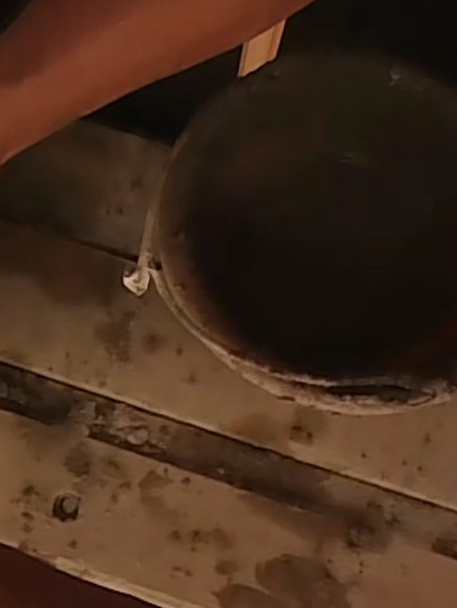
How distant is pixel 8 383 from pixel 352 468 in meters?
0.283

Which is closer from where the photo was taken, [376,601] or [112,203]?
[376,601]

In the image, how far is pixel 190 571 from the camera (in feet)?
1.766

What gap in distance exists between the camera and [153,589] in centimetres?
53.0

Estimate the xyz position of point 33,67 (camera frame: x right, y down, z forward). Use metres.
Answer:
(-0.079, -0.096, 0.273)

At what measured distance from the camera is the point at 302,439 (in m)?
0.570

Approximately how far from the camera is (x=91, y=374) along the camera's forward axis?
569 mm

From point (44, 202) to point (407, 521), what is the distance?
390 millimetres

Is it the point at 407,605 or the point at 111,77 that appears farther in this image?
the point at 407,605

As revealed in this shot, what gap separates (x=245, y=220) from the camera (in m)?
0.561

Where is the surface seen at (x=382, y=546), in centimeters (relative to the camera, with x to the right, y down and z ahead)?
(11.4, 18.0, 56.2)

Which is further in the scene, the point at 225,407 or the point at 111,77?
the point at 225,407

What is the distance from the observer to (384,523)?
0.571 meters

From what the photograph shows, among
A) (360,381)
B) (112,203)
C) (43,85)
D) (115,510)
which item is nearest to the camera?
(43,85)

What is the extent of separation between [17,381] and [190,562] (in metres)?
0.194

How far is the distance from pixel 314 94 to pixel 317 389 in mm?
225

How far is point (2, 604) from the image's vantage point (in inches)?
12.47

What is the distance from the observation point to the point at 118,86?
295 millimetres

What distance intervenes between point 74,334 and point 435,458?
0.993 ft

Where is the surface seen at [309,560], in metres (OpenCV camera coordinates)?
(0.059, 0.188, 0.552)

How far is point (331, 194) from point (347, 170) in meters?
0.023

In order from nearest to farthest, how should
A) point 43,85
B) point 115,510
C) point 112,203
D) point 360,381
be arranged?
point 43,85, point 360,381, point 115,510, point 112,203

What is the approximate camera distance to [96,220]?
60.8 cm
